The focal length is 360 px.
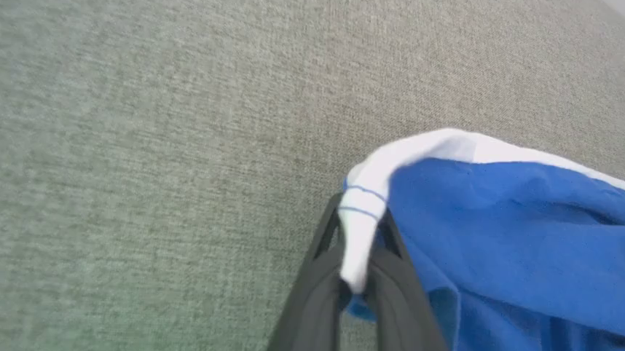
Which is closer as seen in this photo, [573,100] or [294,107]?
[294,107]

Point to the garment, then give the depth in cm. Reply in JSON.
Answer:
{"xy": [561, 276], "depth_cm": 12.3}

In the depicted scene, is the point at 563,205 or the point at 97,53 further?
the point at 563,205

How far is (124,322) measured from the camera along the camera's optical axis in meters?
0.105

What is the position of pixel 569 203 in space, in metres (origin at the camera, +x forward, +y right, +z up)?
(0.143, 0.112, -0.013)

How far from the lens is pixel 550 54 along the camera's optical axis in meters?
0.208

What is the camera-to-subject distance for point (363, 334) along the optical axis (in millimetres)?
124

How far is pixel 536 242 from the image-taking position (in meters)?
0.128

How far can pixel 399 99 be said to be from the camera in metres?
0.150

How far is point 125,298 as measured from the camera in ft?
0.348

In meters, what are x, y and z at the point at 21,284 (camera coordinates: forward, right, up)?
(0.100, -0.072, -0.027)

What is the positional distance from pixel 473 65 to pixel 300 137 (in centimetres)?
10.7

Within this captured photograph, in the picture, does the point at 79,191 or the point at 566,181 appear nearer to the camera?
the point at 79,191

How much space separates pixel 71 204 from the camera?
4.20 inches

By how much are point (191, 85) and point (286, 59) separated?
3.6 cm

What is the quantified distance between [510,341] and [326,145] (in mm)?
93

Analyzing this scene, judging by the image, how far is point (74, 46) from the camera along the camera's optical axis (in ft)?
0.382

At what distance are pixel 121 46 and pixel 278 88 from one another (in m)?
0.050
